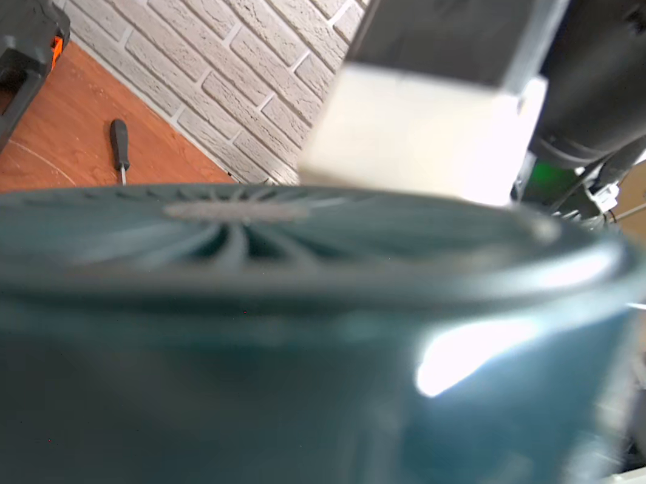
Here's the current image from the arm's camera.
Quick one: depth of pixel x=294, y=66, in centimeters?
I'd say 71.3 centimeters.

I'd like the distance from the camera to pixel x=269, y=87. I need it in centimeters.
73.5 centimeters or so.

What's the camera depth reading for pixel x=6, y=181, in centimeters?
It's about 43.2 centimeters away.

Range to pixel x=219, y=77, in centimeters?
Estimated at 72.1 centimeters.

